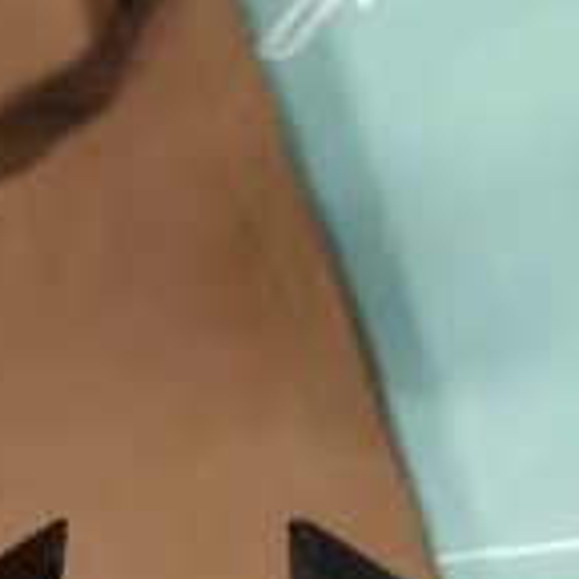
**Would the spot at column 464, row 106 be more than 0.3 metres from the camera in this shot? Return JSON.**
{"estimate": false}

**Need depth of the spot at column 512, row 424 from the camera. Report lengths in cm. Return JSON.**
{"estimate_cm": 18.7}

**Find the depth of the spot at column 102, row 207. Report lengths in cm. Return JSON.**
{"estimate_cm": 22.1}

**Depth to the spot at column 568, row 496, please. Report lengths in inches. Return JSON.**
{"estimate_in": 7.3}

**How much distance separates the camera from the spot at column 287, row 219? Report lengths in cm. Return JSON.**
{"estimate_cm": 20.0}

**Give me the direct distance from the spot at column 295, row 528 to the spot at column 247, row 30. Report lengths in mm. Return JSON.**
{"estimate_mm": 103}

